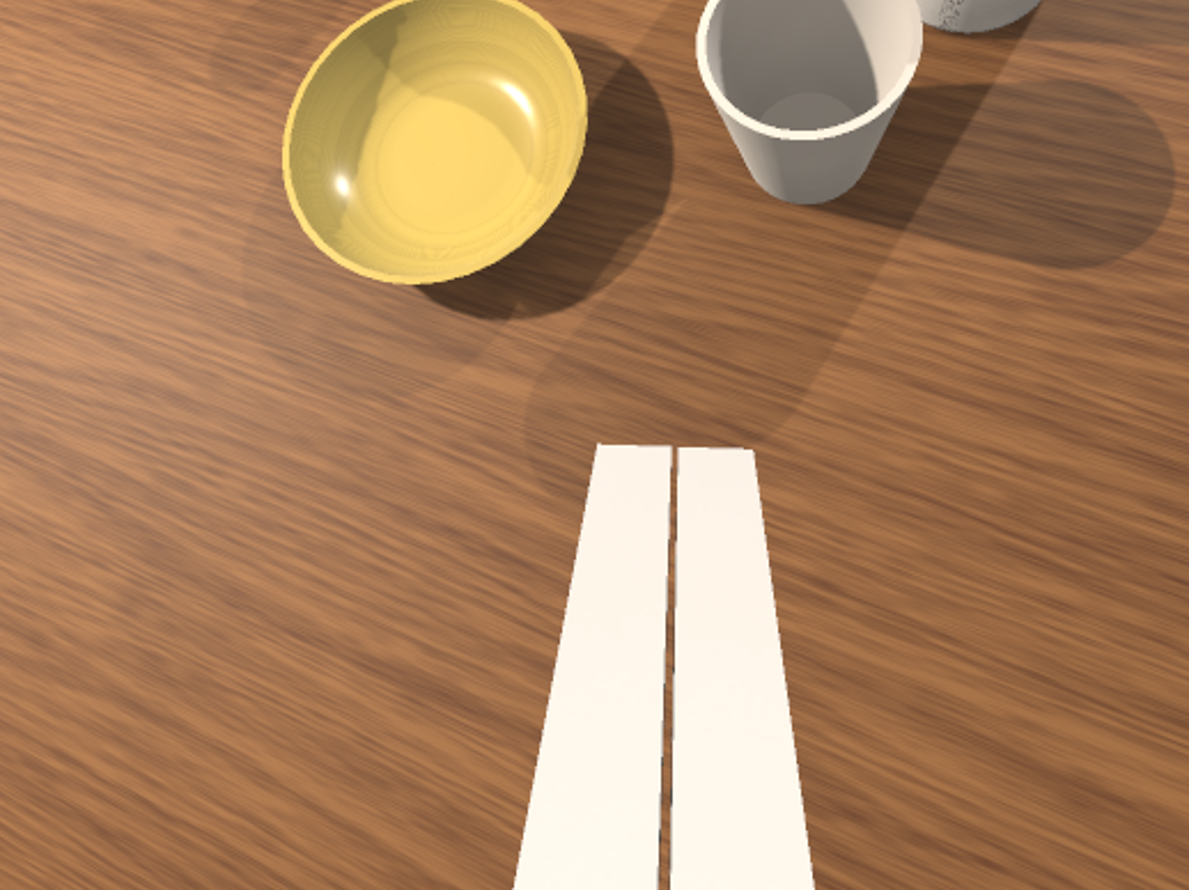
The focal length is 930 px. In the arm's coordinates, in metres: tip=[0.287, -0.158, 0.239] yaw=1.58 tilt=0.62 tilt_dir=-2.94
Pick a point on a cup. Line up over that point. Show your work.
Cup: at (809, 63)
Spot straight below the gripper: (759, 543)
Offset right in the picture ≈ 0.021 m
Offset up in the picture ≈ 0.177 m
Picture right, in the arm's axes = (cos(yaw), sin(yaw)) = (cos(1.58), sin(1.58)) = (-0.009, 1.000)
Picture up, in the arm's axes = (-sin(yaw), cos(yaw)) = (-1.000, -0.009)
Move = offset right × picture right + offset up × picture up = 0.021 × (-0.009, 1.000) + 0.177 × (-1.000, -0.009) = (-0.177, 0.019) m
New position = tip + move = (0.287, -0.158) + (-0.177, 0.019) = (0.110, -0.139) m
Distance to move = √((-0.177)² + 0.019²) = 0.178 m
Lined up already (within 0.02 m)? 0.178 ≥ 0.02, so no
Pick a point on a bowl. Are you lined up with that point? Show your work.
Bowl: at (434, 136)
Spot straight below the gripper: (759, 543)
Offset right in the picture ≈ -0.135 m
Offset up in the picture ≈ 0.164 m
Picture right, in the arm's axes = (cos(yaw), sin(yaw)) = (cos(1.58), sin(1.58)) = (-0.009, 1.000)
Picture up, in the arm's axes = (-sin(yaw), cos(yaw)) = (-1.000, -0.009)
Move = offset right × picture right + offset up × picture up = -0.135 × (-0.009, 1.000) + 0.164 × (-1.000, -0.009) = (-0.163, -0.136) m
New position = tip + move = (0.287, -0.158) + (-0.163, -0.136) = (0.124, -0.294) m
Distance to move = √((-0.163)² + (-0.136)²) = 0.212 m
Lined up (within 0.02 m)? 0.212 ≥ 0.02, so no
